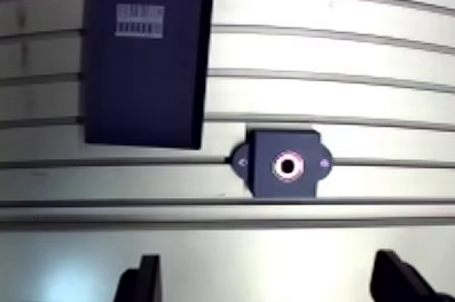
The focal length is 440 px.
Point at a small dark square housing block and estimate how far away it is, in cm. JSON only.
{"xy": [267, 184], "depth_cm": 48.5}
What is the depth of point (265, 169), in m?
0.478
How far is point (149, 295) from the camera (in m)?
0.136
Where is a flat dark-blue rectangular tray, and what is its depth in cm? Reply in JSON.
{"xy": [142, 84], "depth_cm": 45.9}
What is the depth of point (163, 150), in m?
0.492
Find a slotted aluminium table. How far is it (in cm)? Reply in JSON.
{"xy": [394, 106], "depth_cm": 47.8}
